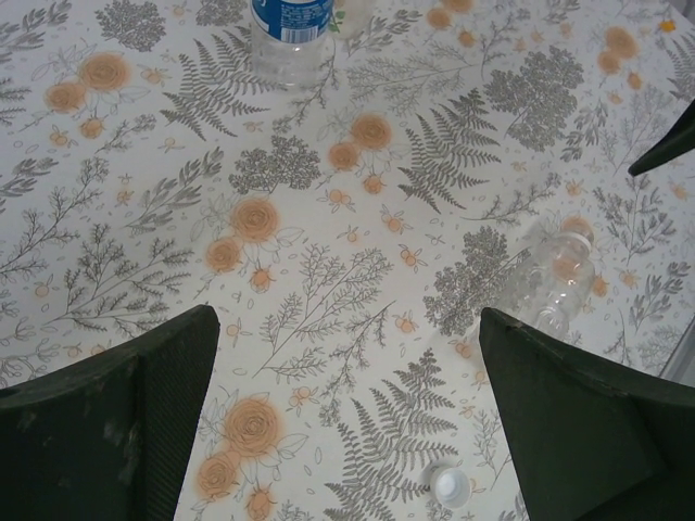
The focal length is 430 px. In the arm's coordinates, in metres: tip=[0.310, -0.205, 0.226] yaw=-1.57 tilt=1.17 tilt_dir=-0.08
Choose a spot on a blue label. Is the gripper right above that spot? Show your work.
Blue label: at (293, 22)
Where the gripper would land: (302, 357)
Error right in the picture ≈ -0.022 m
Error up in the picture ≈ 0.246 m
Picture right, in the arm's axes = (cos(yaw), sin(yaw)) = (cos(-1.57), sin(-1.57)) = (0.001, -1.000)
Picture up, in the arm's axes = (-sin(yaw), cos(yaw)) = (1.000, 0.001)
Move = error right × picture right + error up × picture up = -0.022 × (0.001, -1.000) + 0.246 × (1.000, 0.001) = (0.246, 0.022) m
Goal = tip + move = (0.310, -0.205) + (0.246, 0.022) = (0.556, -0.183) m
Distance to move = √(0.246² + 0.022²) = 0.247 m
Lined up (within 0.02 m)? 0.247 ≥ 0.02, so no
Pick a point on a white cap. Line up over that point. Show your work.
White cap: at (450, 485)
Where the gripper would land: (302, 357)
Error right in the picture ≈ 0.125 m
Error up in the picture ≈ -0.102 m
Picture right, in the arm's axes = (cos(yaw), sin(yaw)) = (cos(-1.57), sin(-1.57)) = (0.001, -1.000)
Picture up, in the arm's axes = (-sin(yaw), cos(yaw)) = (1.000, 0.001)
Move = error right × picture right + error up × picture up = 0.125 × (0.001, -1.000) + (-0.102) × (1.000, 0.001) = (-0.102, -0.125) m
Goal = tip + move = (0.310, -0.205) + (-0.102, -0.125) = (0.208, -0.330) m
Distance to move = √((-0.102)² + (-0.125)²) = 0.161 m
Lined up before the move (within 0.02 m)? 0.161 ≥ 0.02, so no
